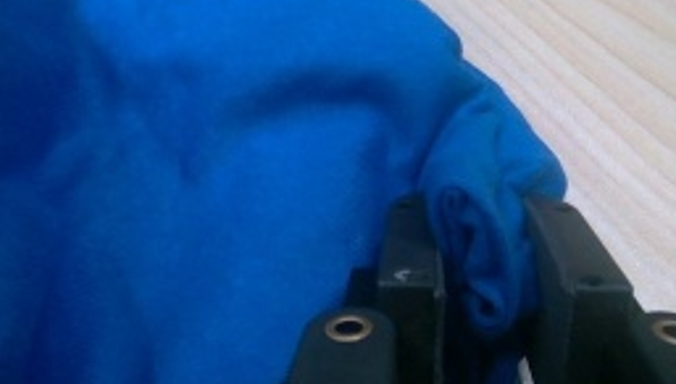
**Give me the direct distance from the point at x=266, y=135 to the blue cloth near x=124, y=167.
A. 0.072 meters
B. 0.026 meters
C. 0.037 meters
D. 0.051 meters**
B

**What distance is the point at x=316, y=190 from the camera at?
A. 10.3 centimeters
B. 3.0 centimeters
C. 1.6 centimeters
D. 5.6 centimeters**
A

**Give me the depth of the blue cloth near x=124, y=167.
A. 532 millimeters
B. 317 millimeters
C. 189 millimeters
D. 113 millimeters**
D

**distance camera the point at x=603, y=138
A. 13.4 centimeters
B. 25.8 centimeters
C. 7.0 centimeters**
A

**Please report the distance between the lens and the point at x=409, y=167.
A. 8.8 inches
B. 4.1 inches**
B

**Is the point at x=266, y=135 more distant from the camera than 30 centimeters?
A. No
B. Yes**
A

